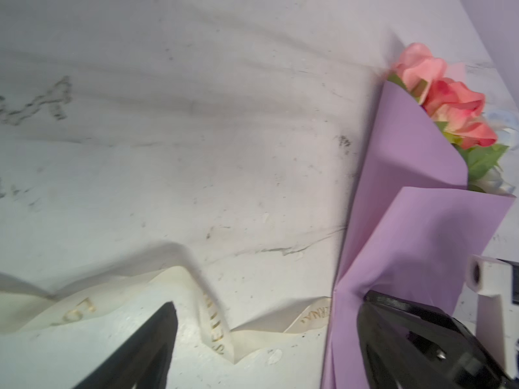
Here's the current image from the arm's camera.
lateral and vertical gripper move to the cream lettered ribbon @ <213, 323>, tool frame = left by 1.8 in; down by 3.5 in
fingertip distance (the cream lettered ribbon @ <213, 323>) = 4.6 in
